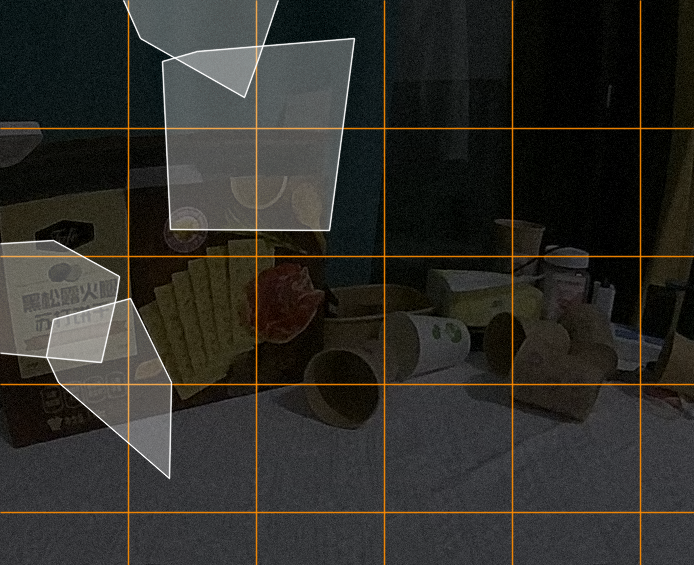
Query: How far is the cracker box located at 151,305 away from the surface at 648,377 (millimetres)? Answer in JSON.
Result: {"estimate_mm": 554}
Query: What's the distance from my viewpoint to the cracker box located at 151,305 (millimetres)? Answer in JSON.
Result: {"estimate_mm": 475}
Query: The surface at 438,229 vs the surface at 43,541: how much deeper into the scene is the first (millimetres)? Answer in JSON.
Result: {"estimate_mm": 1198}
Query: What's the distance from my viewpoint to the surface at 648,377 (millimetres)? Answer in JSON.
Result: {"estimate_mm": 598}
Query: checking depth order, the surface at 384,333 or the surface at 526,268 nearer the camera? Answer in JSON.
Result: {"estimate": "surface at 384,333"}
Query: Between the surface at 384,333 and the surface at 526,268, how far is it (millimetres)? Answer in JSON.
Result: {"estimate_mm": 278}
